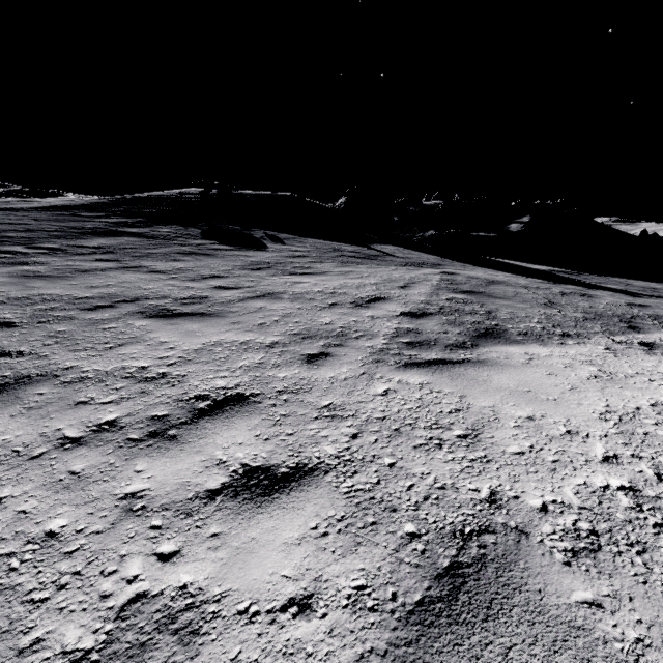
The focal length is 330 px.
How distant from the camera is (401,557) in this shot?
5.05ft

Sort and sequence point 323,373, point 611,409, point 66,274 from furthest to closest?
point 66,274 → point 323,373 → point 611,409

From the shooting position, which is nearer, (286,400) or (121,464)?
(121,464)

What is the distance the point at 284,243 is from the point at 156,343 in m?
10.1

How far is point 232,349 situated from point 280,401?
4.68 ft

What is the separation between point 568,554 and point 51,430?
3.38m

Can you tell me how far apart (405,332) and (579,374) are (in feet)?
6.82

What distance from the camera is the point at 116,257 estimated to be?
9203 mm

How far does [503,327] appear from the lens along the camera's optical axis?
5.31 metres

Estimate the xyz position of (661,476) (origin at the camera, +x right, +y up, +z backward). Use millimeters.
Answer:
(1951, -854, -1960)

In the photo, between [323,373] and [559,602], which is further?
[323,373]

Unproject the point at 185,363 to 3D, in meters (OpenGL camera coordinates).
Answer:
(-1.63, -0.35, -3.71)

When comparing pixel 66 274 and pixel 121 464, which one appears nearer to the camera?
pixel 121 464

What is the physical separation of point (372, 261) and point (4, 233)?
12.0 m

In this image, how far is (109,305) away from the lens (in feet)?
18.7

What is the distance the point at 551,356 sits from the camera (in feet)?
13.3

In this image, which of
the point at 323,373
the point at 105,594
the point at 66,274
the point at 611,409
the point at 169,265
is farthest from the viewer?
the point at 169,265

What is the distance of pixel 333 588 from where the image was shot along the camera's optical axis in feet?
4.65

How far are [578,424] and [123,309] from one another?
6262 mm

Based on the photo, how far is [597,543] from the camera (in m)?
1.57

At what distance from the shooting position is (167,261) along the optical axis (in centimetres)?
923

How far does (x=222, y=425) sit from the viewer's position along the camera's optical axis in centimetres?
261

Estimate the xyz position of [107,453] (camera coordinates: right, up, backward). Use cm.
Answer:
(-154, -84, -228)
